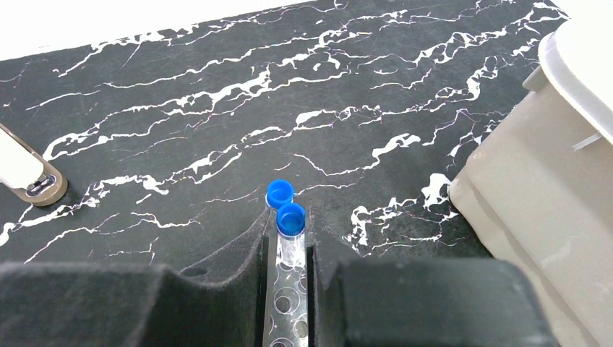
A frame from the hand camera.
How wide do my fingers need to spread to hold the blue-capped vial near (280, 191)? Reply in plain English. The span of the blue-capped vial near (280, 191) from edge to edge is 1.2 cm.
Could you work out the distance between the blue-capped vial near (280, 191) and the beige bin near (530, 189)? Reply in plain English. The beige bin near (530, 189) lies at a distance from the blue-capped vial near (280, 191) of about 14.5 cm.
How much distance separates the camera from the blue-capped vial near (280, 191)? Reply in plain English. The scene depth at the blue-capped vial near (280, 191) is 14.7 cm.
